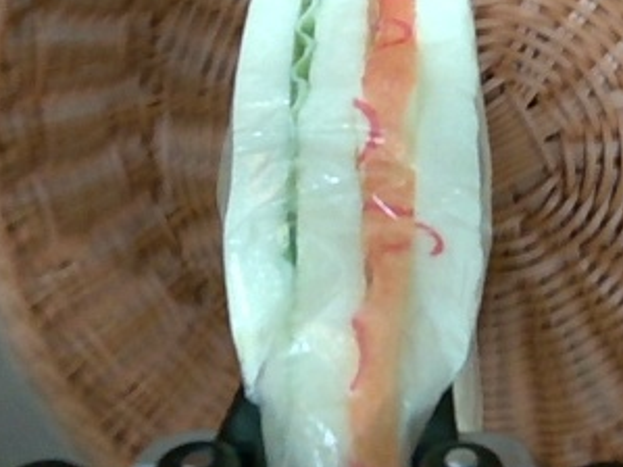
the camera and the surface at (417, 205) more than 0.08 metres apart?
Yep
